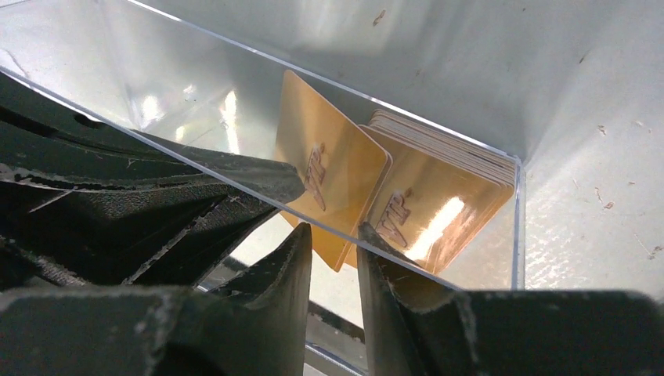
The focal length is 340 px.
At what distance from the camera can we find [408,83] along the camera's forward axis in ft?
0.382

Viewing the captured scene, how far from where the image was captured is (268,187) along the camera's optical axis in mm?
134

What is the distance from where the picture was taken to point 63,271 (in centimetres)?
10.0

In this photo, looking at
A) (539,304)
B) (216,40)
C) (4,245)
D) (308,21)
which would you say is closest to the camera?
(539,304)

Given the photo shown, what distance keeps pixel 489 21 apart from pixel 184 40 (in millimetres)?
122

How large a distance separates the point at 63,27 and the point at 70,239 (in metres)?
0.133

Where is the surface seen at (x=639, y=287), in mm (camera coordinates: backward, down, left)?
(-132, 38, -120)

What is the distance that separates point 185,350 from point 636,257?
0.513 feet

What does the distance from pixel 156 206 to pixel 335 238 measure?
76 millimetres

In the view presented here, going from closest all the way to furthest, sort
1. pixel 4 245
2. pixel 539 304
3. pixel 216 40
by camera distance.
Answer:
pixel 539 304 < pixel 4 245 < pixel 216 40

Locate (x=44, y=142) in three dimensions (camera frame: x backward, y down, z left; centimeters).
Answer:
(-9.3, -1.3, 8.1)

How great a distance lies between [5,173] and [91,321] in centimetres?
7.6

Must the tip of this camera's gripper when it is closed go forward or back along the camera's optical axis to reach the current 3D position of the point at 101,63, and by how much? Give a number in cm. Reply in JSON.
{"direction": "forward", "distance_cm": 3.0}

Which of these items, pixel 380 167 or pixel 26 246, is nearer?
pixel 26 246

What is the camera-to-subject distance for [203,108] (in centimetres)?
16.9

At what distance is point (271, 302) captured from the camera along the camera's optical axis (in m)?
0.060

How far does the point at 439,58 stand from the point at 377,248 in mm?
64

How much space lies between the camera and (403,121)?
12.7cm

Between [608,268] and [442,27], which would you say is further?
[608,268]

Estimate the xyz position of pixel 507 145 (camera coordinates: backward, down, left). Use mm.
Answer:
(-117, -15, -60)

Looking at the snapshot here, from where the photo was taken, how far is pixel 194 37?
143 mm

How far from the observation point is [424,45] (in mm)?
106

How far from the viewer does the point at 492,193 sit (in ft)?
0.418

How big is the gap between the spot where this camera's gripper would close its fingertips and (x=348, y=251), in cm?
2.0

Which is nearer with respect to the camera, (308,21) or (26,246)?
(26,246)

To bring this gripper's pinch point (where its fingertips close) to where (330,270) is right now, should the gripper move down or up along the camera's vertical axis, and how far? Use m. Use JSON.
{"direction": "down", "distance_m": 0.037}

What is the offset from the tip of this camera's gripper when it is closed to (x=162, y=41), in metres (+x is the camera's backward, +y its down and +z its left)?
(-0.002, -0.084, 0.078)
